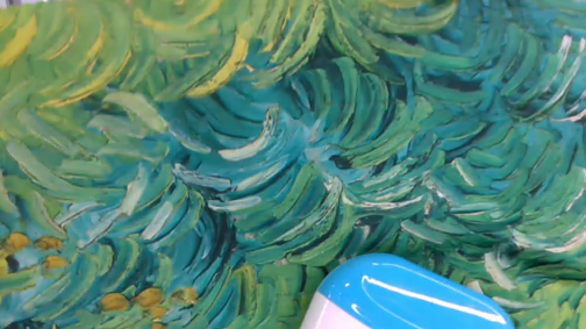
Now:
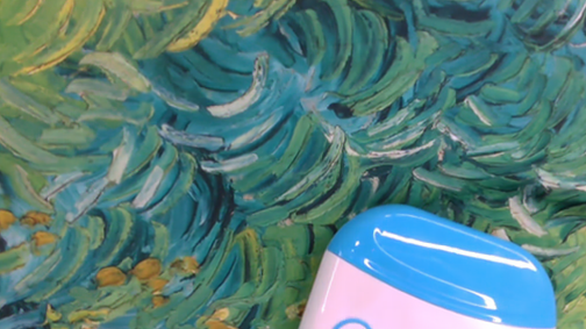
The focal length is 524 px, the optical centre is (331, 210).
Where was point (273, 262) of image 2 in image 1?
[267, 297]
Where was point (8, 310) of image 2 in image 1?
[15, 328]
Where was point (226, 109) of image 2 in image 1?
[235, 154]
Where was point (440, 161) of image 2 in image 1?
[426, 215]
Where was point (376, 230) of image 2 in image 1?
[364, 277]
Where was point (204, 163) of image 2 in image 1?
[211, 202]
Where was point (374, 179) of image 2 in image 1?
[366, 227]
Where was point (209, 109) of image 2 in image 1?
[220, 152]
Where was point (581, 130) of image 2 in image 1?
[554, 197]
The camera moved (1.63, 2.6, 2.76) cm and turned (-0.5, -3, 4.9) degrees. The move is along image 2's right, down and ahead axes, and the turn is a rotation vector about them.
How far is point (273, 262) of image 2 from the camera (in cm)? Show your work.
Match in image 1: (267, 297)
Lens distortion: small
With the camera's turn undone = (267, 297) rotated by (0.5, 3, -4.9) degrees = (302, 296)
Disparity in y = 296 - 262 = 34 px
Pixels from centre = 296 - 210 = 86 px
Depth = (focal length · move down - pixels from centre · move ahead) / disparity = (524 · 2.6 - 86 · 2.76) / 34 = (1362.4 - 237.36) / 34 = 1125.04 / 34 = 33.1 cm
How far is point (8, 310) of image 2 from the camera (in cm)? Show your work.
Match in image 1: (15, 328)
Lens distortion: small
With the camera's turn undone = (15, 328) rotated by (0.5, 3, -4.9) degrees = (62, 344)
Disparity in x = 62 - 8 = 54 px
Pixels from centre = 62 - 331 = -269 px
Depth = (focal length · move right - pixels from centre · move ahead) / disparity = (524 · 1.63 - (-269) · 2.76) / 54 = (854.12 - (-742.44)) / 54 = 1596.56 / 54 = 29.6 cm
